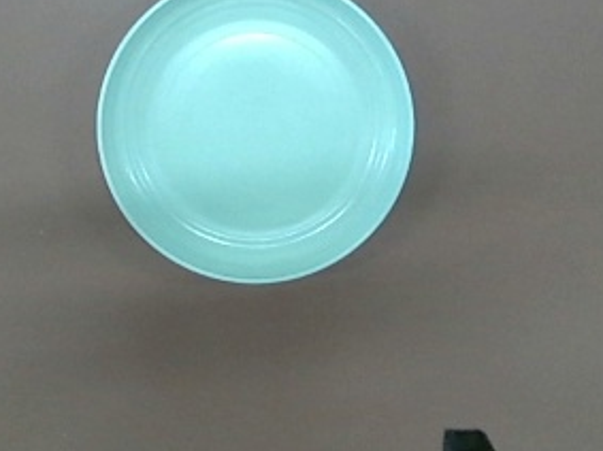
The z-distance from the camera to the surface at (486, 41) is 533 mm.
The 3D distance between the surface at (561, 77) and the surface at (7, 130) comes to 362 mm.
Looking through the camera, the surface at (64, 432) is about 576 mm away.
Between the surface at (64, 432) and the surface at (278, 128), the distance is 257 mm.
The range from the camera to the surface at (278, 128) is 529 mm.
